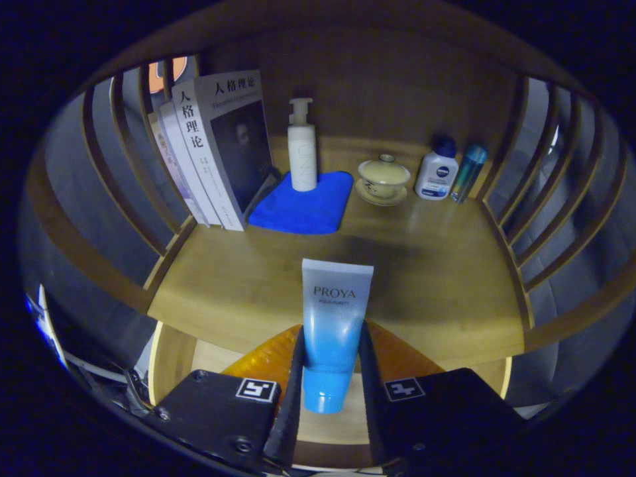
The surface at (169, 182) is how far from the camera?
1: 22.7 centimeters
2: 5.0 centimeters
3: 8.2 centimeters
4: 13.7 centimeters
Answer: 1
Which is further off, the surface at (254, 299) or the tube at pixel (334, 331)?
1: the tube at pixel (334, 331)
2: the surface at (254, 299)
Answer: 2
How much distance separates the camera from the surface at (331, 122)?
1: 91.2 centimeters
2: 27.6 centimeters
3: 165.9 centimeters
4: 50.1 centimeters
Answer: 2
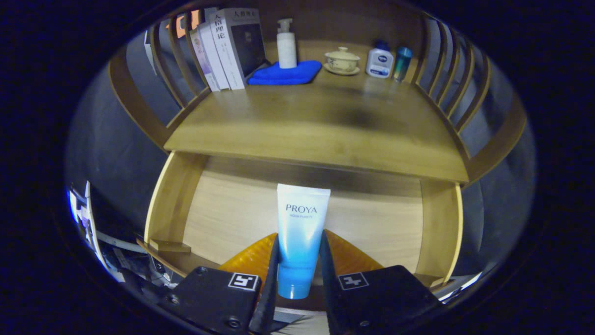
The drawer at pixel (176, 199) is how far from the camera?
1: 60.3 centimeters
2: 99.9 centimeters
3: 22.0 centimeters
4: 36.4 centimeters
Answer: 3
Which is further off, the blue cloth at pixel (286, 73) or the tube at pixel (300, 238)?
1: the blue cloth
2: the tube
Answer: 1
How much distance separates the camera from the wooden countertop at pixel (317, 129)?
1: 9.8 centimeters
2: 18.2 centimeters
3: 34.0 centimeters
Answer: 2
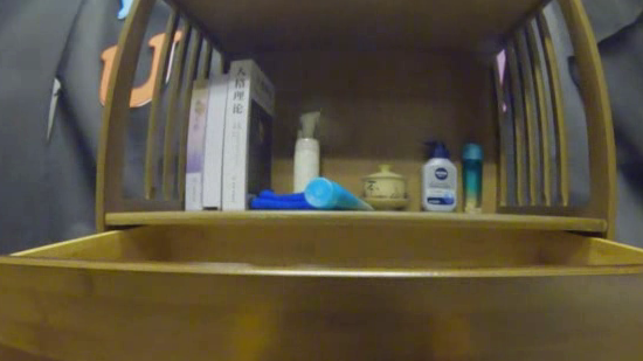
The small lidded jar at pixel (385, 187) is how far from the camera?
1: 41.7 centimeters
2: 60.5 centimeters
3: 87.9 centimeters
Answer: 2
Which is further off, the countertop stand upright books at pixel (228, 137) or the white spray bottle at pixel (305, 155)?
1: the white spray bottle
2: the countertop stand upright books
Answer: 1
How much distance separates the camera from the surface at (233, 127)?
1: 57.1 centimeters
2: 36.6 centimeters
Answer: 1
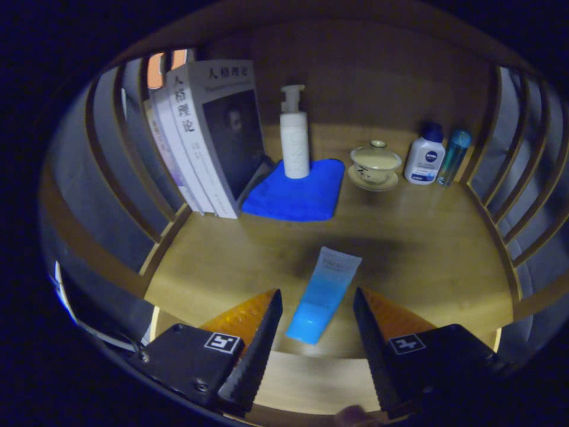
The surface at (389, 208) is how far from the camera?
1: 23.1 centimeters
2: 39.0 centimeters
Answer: 1
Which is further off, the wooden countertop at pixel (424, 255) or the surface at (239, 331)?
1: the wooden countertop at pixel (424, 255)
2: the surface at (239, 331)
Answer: 1
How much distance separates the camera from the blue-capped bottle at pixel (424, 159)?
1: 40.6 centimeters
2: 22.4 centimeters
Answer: 2
